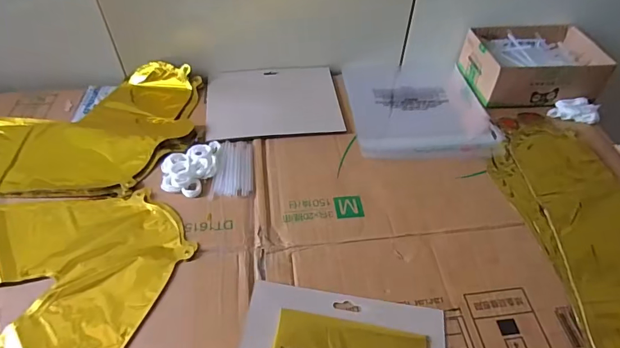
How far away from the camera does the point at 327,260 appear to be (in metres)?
0.449

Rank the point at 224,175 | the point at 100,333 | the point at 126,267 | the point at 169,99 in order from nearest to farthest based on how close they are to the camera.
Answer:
1. the point at 100,333
2. the point at 126,267
3. the point at 224,175
4. the point at 169,99

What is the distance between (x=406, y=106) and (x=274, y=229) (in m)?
0.305

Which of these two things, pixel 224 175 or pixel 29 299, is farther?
pixel 224 175

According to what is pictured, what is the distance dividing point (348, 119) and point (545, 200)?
279mm

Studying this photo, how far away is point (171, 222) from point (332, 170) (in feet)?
0.689

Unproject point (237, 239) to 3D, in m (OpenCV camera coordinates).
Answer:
(-0.082, 0.074, 0.466)

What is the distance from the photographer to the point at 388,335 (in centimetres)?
39.4

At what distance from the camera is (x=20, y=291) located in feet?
1.368

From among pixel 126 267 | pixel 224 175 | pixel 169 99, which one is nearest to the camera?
pixel 126 267

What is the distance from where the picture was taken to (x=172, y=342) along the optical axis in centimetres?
38.8

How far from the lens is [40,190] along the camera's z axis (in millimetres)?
503

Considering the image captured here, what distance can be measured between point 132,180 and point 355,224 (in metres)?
0.286

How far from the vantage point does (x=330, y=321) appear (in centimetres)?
40.0

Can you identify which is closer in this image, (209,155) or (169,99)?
(209,155)

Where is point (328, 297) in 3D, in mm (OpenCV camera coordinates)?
(19, 127, 420)

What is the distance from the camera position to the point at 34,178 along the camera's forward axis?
0.514m

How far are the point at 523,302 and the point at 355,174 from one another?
0.237 metres

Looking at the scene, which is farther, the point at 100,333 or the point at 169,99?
the point at 169,99

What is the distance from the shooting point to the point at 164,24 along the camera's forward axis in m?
0.643

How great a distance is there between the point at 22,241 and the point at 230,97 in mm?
332

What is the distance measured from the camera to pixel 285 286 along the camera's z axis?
0.424 meters

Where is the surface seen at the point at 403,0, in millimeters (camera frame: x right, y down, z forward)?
(166, -307, 727)
